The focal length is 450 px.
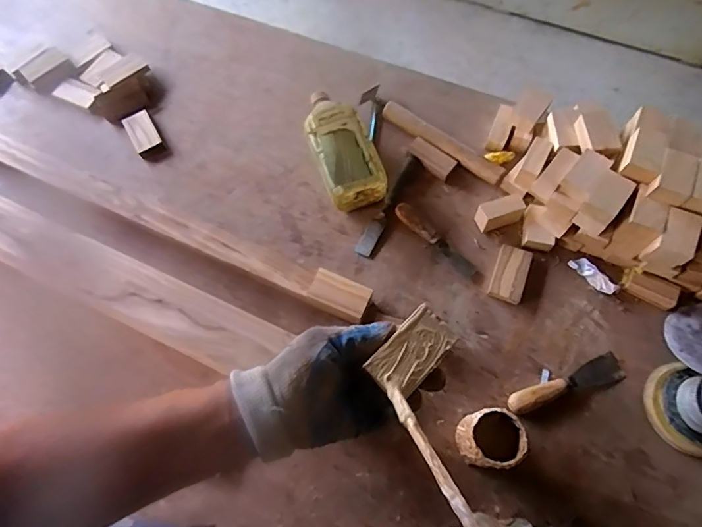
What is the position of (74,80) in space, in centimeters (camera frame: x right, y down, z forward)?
(-50.0, -33.1, 81.7)

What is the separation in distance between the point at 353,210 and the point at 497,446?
0.398 meters

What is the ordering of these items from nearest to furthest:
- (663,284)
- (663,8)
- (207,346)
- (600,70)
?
(207,346), (663,284), (663,8), (600,70)

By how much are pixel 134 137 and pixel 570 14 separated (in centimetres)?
162.4

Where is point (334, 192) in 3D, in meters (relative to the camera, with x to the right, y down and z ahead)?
(-0.024, -0.105, 0.665)

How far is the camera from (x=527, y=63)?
5.804 ft

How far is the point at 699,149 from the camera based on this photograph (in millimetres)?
594

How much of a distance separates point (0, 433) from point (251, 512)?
0.352m

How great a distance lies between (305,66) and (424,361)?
2.139ft

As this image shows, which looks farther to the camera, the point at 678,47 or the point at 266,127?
the point at 678,47

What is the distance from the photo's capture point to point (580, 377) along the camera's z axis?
0.620 metres

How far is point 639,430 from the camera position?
1.907ft

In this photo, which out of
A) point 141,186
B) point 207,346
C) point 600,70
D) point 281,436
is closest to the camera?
point 281,436

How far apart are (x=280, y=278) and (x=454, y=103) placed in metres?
0.413

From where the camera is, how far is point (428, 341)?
398mm

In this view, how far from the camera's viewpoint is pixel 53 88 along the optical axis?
32.68 inches

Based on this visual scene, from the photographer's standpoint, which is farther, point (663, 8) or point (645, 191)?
point (663, 8)

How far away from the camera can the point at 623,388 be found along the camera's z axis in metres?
0.609

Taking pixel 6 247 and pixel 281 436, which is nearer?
pixel 281 436

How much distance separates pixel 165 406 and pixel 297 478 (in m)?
0.298

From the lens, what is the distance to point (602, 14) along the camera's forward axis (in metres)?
1.608

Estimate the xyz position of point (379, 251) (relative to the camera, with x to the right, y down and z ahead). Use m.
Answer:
(0.044, -0.018, 0.700)

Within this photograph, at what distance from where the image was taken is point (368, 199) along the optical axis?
0.712 m
